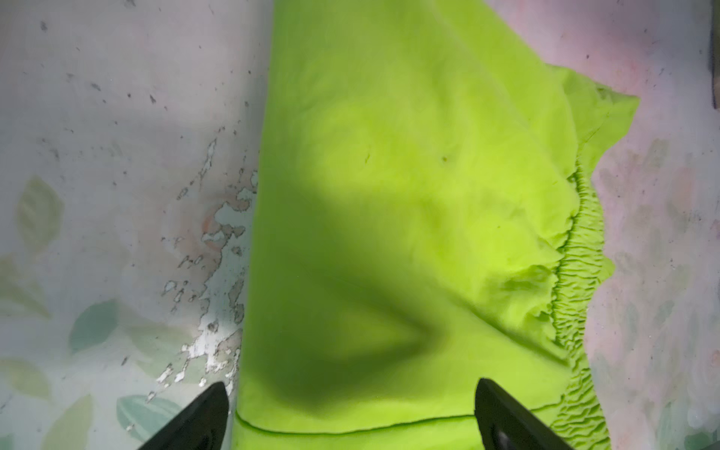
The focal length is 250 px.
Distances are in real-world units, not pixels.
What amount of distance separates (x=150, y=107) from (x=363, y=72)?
0.350 feet

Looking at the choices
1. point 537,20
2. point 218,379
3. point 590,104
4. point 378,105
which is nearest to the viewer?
point 378,105

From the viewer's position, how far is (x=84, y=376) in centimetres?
12.3

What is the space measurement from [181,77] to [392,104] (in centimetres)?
10.9

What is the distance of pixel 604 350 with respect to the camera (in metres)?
0.26

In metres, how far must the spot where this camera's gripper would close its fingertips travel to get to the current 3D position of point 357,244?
0.06

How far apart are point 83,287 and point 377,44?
0.579 feet

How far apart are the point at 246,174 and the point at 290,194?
35 mm

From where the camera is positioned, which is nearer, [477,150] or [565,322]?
[477,150]

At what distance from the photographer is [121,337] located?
0.13 meters

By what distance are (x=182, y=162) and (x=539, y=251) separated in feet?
0.71

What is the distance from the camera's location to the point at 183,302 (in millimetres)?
135

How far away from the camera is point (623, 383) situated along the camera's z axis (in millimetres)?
275

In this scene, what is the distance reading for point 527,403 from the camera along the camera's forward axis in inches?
7.06

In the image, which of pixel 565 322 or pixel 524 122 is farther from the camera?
pixel 565 322

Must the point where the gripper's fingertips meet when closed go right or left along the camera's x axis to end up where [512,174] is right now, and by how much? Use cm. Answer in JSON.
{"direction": "right", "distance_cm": 9.3}

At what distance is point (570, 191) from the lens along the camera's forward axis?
16.3 cm

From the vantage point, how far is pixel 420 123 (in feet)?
0.40

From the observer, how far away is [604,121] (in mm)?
183

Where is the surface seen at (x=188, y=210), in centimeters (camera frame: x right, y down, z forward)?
(-8.6, -1.6, 13.4)

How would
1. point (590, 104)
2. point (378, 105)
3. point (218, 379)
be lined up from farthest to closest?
point (590, 104), point (218, 379), point (378, 105)

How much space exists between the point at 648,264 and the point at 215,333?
0.42 m

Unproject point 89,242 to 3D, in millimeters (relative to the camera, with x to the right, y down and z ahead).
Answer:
(-126, -1, 121)

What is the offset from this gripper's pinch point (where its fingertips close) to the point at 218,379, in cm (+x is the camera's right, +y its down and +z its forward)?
(-7.4, 2.1, 4.8)

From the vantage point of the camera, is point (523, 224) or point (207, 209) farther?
point (523, 224)

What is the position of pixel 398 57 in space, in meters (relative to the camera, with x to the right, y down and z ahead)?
(0.022, -0.081, 0.118)

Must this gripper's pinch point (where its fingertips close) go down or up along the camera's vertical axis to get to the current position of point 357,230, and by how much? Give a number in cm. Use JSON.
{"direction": "up", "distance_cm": 5.7}
